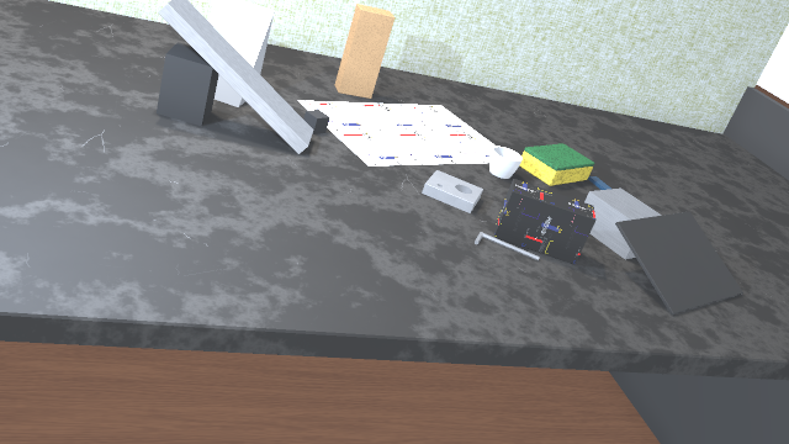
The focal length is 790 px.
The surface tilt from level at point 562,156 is 0 deg.
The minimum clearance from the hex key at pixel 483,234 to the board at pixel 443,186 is 5 centimeters.
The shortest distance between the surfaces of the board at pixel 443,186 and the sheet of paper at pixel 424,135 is 4 centimeters.
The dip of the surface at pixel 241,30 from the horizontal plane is 58 deg.
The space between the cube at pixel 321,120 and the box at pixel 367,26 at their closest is 17 centimeters.
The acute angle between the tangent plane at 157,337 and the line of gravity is 0 deg.
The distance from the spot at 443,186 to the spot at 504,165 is 15 centimeters.
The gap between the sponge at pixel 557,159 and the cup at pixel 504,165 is 4 centimeters.
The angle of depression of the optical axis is 27 deg.
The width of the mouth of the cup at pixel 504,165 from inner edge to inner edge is 4 centimeters.
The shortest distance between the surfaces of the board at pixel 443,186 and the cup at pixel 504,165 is 10 centimeters.
